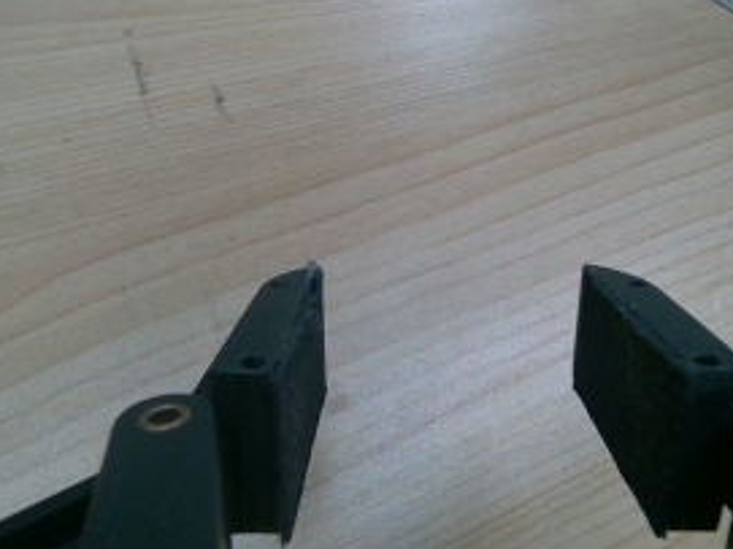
(1) Determine whether the surface at <298, 106> is positioned farther from the camera than the surface at <331, 301>. (Y/N)
Solution: Y
(2) Determine whether the surface at <512, 315> is positioned farther from the camera than the surface at <206, 544>. (Y/N)
Solution: Y
(3) Tell me the distance between the camera and the surface at <477, 404>. (in cm)
Solution: 14.4 centimetres
(4) The surface at <496, 363> is how far from the camera, in cm?
Solution: 15.0 centimetres
(5) What distance is the surface at <150, 244> from the camera at, in cm?
Solution: 15.9 centimetres
